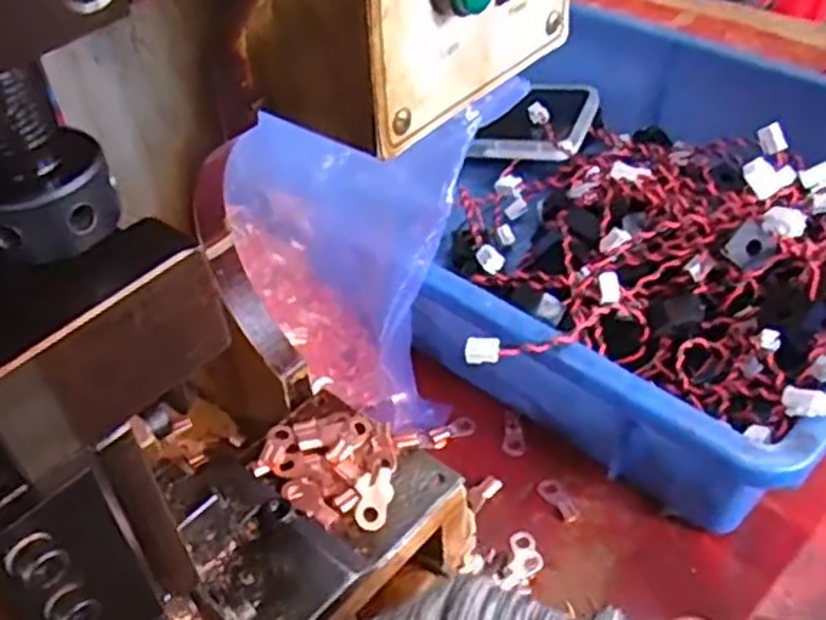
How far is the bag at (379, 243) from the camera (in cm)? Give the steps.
Opposite edges: (526, 81), (395, 428)
True size ~ 18.8 cm
Size in the image = sqrt((526 - 395)**2 + (428 - 81)**2) = 371 px
Focal length ~ 820 px
Depth = focal length * true size / size in the image = 820 * 18.8 / 371 = 41.6 cm
